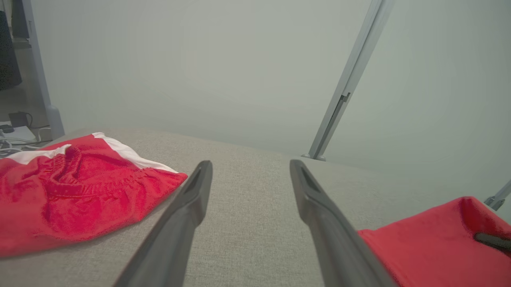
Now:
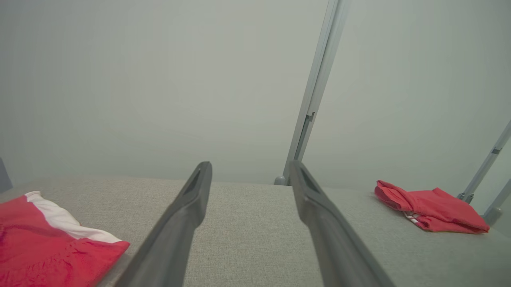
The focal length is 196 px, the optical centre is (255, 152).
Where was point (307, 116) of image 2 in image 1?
[342, 96]
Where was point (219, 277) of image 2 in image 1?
[258, 214]
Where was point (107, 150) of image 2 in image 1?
[151, 111]
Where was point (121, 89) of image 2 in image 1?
[167, 54]
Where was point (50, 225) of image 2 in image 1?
[120, 155]
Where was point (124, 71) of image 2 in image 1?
[172, 36]
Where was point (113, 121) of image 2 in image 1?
[158, 84]
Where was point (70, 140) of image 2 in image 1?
[119, 99]
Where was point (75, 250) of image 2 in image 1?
[145, 174]
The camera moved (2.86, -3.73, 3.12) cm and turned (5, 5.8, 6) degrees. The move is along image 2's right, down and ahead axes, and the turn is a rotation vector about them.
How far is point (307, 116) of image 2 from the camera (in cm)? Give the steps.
In image 1: (342, 96)
Lens distortion: small
Without the rotation = (342, 96) rotated by (-5, -5.8, -6) degrees = (313, 109)
Disparity in y = 109 - 116 = -7 px, too small to triangulate
Depth by eye ≈ 68.6 cm
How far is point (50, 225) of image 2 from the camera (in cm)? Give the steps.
In image 1: (120, 155)
Lens distortion: too large to triangulate
Depth by eye ≈ 21.9 cm
